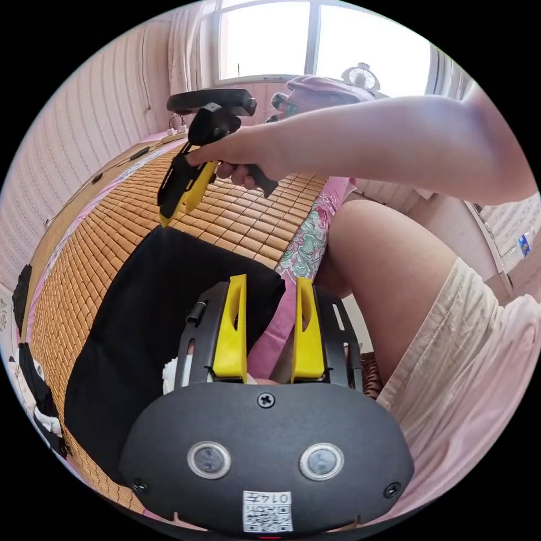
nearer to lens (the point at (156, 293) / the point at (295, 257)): point at (156, 293)
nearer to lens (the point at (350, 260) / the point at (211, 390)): point at (211, 390)
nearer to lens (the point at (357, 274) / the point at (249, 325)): point at (249, 325)
